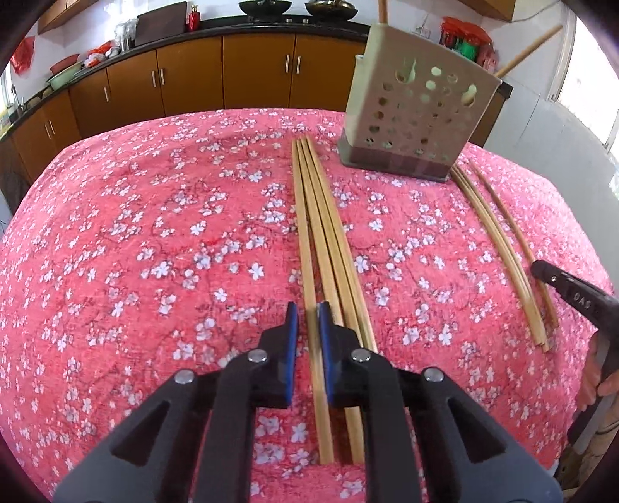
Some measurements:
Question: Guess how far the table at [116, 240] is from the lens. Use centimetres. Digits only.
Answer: 13.9

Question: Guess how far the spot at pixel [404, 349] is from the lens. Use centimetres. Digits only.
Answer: 12.1

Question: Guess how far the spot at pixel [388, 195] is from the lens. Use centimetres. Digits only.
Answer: 19.8

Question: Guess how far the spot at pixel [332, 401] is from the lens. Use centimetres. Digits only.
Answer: 6.5

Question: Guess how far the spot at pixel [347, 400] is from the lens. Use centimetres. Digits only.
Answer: 6.3

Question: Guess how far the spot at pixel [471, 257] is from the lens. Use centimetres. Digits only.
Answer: 16.9

